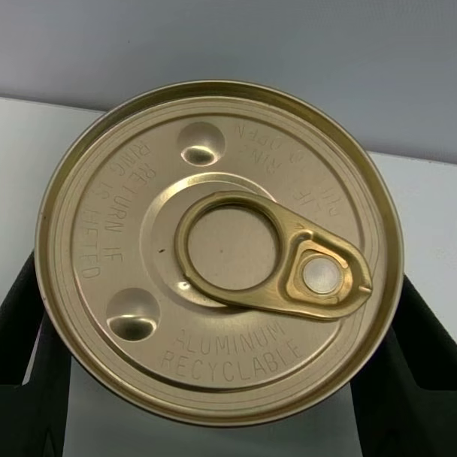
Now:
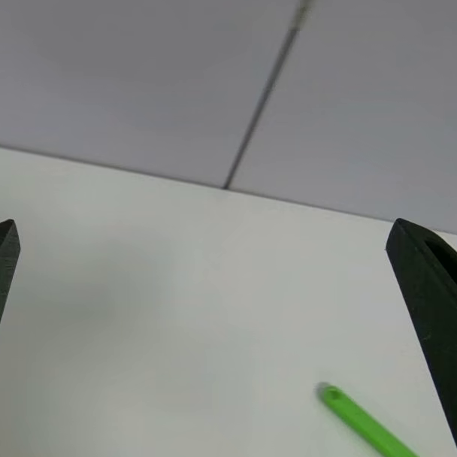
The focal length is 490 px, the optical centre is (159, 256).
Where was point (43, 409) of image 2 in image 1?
out of view
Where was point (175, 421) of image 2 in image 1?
out of view
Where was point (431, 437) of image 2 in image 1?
out of view
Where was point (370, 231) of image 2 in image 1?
out of view
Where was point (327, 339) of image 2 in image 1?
out of view
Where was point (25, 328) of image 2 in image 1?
out of view
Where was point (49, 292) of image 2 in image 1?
out of view
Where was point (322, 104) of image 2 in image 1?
out of view
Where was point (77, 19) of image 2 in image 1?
out of view
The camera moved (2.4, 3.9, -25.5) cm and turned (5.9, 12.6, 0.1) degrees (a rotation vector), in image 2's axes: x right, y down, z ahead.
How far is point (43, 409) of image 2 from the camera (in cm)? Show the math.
Same point in image 1: out of view, so can't triangulate
Depth: about 32.7 cm
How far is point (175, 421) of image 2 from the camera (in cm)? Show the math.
Same point in image 1: out of view, so can't triangulate
Depth: about 33.1 cm
